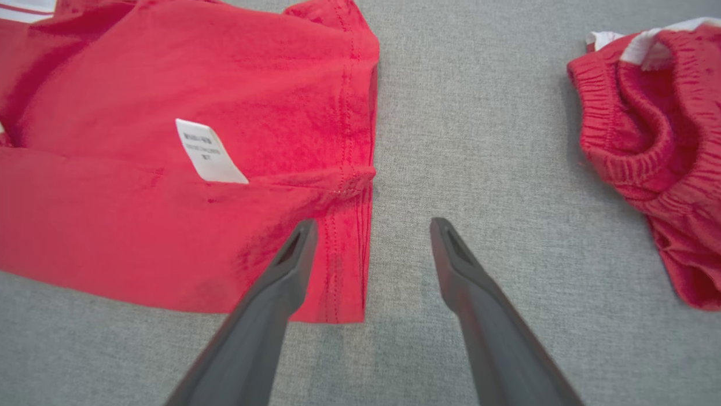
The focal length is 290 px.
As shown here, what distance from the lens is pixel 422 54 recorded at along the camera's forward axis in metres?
0.201

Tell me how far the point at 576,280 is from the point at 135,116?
283 mm

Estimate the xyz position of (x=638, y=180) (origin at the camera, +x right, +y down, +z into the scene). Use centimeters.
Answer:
(13.8, -1.1, 13.6)

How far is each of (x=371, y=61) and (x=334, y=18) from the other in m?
0.054

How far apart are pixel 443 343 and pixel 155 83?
0.246 meters

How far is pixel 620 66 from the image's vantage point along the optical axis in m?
0.158

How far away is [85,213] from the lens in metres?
0.168

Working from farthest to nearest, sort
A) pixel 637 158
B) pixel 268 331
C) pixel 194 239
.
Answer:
pixel 194 239, pixel 637 158, pixel 268 331

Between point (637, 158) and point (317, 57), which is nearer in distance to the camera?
point (637, 158)

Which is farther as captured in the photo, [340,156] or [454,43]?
[454,43]

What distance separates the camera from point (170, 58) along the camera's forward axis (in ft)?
0.662

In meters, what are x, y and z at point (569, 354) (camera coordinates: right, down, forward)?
(0.106, 0.077, 0.141)

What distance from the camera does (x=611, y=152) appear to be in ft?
0.503

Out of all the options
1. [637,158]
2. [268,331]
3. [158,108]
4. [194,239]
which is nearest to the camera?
[268,331]

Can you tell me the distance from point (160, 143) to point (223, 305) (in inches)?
4.31

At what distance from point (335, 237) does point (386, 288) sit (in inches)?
1.51

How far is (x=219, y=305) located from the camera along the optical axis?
0.501 feet

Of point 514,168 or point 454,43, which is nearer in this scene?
point 514,168

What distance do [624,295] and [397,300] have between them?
0.121 metres

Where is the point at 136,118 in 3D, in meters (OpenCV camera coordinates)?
(-0.146, -0.055, 0.185)

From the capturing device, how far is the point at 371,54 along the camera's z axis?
0.585 feet

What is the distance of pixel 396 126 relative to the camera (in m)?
0.181

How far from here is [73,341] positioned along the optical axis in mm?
155
